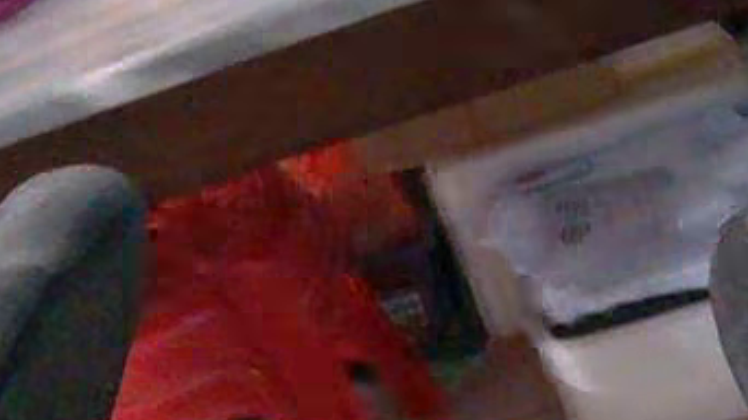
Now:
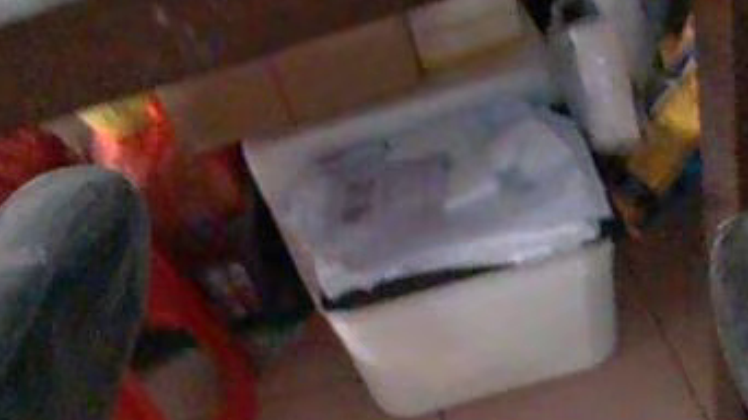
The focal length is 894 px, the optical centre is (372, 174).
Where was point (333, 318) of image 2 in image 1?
[553, 347]
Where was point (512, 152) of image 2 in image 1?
[742, 164]
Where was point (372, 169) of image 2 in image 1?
[580, 188]
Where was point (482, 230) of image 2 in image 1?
hidden
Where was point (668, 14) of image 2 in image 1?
out of view
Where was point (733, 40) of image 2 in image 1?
out of view
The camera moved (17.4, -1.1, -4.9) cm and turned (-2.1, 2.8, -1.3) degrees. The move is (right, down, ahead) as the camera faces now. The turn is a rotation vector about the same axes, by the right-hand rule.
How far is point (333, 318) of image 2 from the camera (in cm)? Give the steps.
In image 1: (553, 347)
Lens distortion: small
Corrected for the turn = (553, 347) rotated by (2.1, -2.8, 1.3) degrees = (503, 315)
Shift in x = 503 - 333 = 170 px
Pixels from centre = 503 - 372 = 131 px
Depth = (focal length * move right - pixels from centre * move ahead) / shift = (894 * 17.4 - 131 * (-4.9)) / 170 = (15555.6 - (-641.9)) / 170 = 16197.5 / 170 = 95.3 cm
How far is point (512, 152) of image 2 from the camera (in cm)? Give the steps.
In image 1: (742, 164)
Lens distortion: small
Corrected for the turn = (742, 164) rotated by (2.1, -2.8, 1.3) degrees = (693, 139)
Shift in x = 693 - 512 = 181 px
Pixels from centre = 693 - 372 = 321 px
Depth = (focal length * move right - pixels from centre * move ahead) / shift = (894 * 17.4 - 321 * (-4.9)) / 181 = (15555.6 - (-1572.9)) / 181 = 17128.5 / 181 = 94.6 cm
